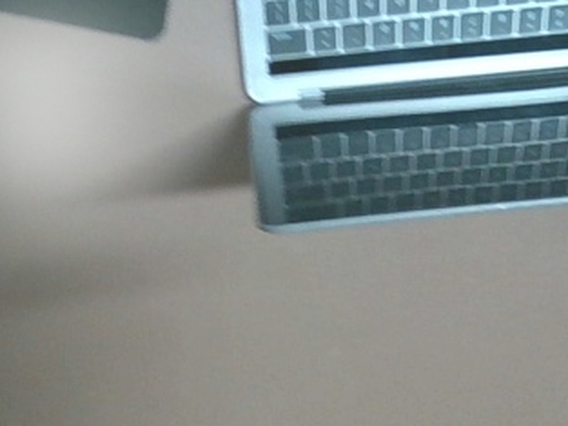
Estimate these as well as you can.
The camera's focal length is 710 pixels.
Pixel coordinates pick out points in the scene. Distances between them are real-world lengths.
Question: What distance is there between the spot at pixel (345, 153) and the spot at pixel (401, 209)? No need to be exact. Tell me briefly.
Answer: Around 80 mm, point to point.

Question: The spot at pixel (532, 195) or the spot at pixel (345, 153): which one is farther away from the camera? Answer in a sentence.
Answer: I'd go with the spot at pixel (345, 153).

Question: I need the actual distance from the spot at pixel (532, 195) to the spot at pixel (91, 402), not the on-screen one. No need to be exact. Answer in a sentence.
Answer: The distance is about 388 mm.

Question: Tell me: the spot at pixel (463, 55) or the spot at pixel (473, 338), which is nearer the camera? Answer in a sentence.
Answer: That's the spot at pixel (463, 55).

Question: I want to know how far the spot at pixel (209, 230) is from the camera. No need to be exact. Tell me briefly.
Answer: About 501 mm from the camera.

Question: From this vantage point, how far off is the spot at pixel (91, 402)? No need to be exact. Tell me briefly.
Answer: 545 mm.

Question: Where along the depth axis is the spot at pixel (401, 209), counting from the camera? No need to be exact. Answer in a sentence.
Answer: The spot at pixel (401, 209) sits about 305 mm away.

